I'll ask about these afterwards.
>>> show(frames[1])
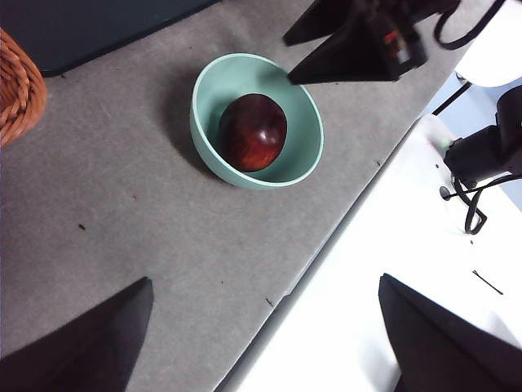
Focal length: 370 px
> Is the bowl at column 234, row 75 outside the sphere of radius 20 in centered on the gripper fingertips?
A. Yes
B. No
B
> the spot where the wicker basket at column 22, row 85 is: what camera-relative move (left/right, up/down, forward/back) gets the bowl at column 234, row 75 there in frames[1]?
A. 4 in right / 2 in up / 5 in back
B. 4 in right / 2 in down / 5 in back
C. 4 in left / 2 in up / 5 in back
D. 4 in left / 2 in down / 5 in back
D
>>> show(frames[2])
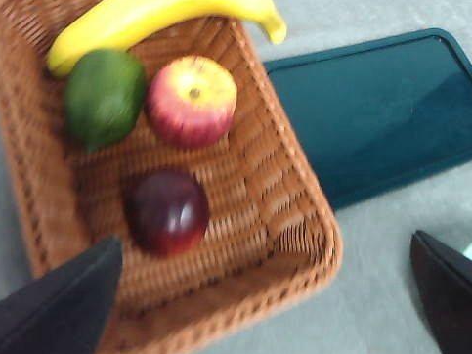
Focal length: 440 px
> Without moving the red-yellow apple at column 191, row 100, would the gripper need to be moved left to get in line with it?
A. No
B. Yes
B
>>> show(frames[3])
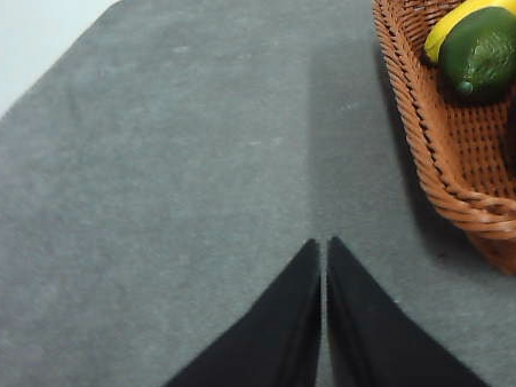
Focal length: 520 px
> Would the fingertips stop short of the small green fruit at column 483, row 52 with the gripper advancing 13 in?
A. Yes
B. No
B
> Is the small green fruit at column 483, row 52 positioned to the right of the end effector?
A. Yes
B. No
A
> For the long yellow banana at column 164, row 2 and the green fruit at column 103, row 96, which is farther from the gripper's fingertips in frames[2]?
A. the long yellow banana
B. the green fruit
A
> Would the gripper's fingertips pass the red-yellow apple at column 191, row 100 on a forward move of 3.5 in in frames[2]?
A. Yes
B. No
B
